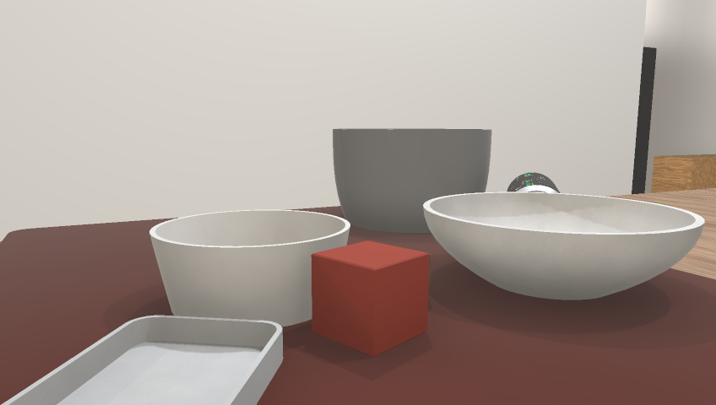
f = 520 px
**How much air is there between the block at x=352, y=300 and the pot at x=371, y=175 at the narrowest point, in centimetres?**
20.8

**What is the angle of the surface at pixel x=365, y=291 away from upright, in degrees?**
0

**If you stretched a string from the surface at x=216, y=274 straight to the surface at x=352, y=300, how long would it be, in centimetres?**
6.8

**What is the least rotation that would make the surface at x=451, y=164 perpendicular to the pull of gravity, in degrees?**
87

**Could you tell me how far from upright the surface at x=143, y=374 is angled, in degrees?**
90

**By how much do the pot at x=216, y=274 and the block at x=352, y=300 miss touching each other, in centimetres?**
0.6

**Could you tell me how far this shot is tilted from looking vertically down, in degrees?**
82

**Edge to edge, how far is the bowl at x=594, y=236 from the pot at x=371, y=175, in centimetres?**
7.0

